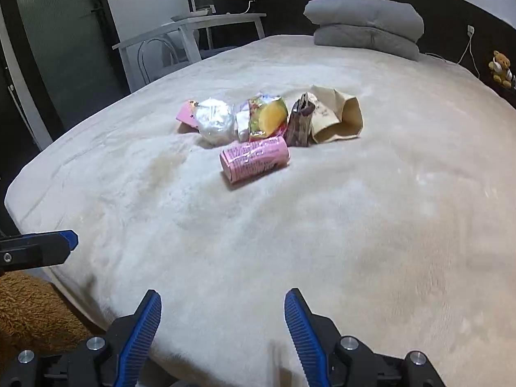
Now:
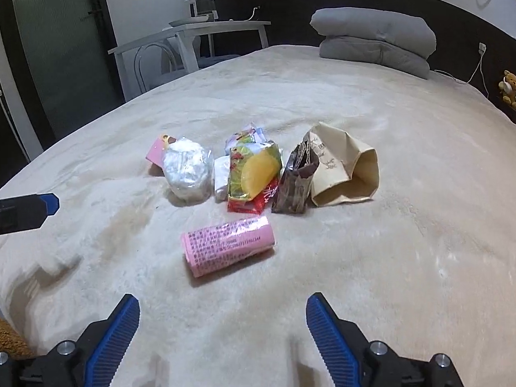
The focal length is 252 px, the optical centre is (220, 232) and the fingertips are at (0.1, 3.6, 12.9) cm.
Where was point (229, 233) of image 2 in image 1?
[256, 147]
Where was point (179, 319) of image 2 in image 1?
[221, 213]
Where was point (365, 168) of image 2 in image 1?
[351, 113]
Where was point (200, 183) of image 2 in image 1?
[226, 128]
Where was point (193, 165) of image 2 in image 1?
[220, 115]
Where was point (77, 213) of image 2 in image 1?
[120, 161]
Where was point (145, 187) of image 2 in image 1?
[178, 139]
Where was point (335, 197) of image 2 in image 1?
[330, 136]
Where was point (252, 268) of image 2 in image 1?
[274, 174]
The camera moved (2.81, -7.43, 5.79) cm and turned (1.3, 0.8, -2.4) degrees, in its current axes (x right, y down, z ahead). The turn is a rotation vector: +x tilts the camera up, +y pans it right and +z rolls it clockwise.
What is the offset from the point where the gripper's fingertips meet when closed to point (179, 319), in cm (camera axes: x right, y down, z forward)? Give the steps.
In image 1: (221, 213)
Lens distortion: small
With the camera's turn undone = (221, 213) rotated by (-1.3, -0.8, 2.4) degrees = (218, 219)
Disparity in y = 219 - 319 = -100 px
Pixels from centre = 219 - 232 = -13 px
Depth = (focal length * move down - pixels from centre * move ahead) / disparity = (252 * (-7.43) - (-13) * 5.79) / (-100) = (-1872.36 - (-75.27)) / (-100) = -1797.09 / (-100) = 18.0 cm
Right of the camera ≈ -3.1 cm
Down from the camera ≈ 6.5 cm
Offset = (right, down, depth) - fingertips = (-3.1, 6.5, 18.0) - (0.1, 3.6, 12.9) = (-3.2, 2.9, 5.1) cm
Between the fingers? no
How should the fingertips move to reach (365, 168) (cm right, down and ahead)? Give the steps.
In image 1: (351, 113)
Lens distortion: too large to triangulate
Estimated depth ≈ 19.8 cm
Right of the camera ≈ 13.3 cm
Down from the camera ≈ -5.9 cm
Offset = (right, down, depth) - fingertips = (13.3, -5.9, 19.8) - (0.1, 3.6, 12.9) = (13.2, -9.5, 6.9) cm
Between the fingers? no
